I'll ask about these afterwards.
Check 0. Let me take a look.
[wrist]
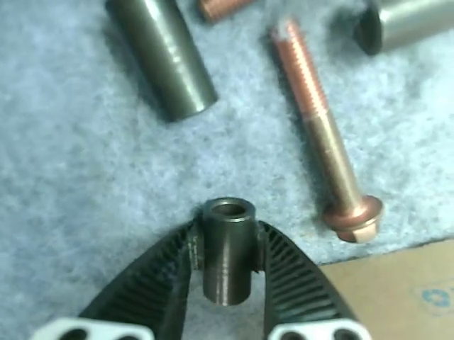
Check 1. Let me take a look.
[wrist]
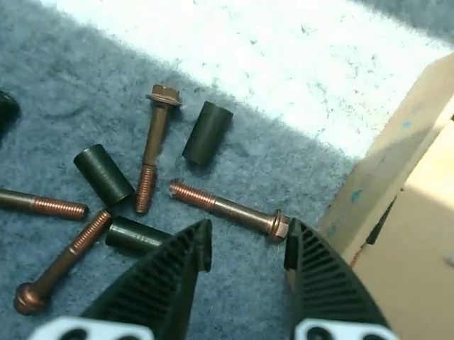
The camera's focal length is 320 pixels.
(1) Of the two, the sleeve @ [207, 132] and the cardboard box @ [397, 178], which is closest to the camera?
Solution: The cardboard box.
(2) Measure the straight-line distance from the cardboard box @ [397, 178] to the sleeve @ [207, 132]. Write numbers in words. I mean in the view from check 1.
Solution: Ten centimetres.
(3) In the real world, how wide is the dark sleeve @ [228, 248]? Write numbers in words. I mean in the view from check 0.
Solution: Two centimetres.
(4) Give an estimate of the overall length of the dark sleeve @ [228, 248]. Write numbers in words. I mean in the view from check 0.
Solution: Four centimetres.
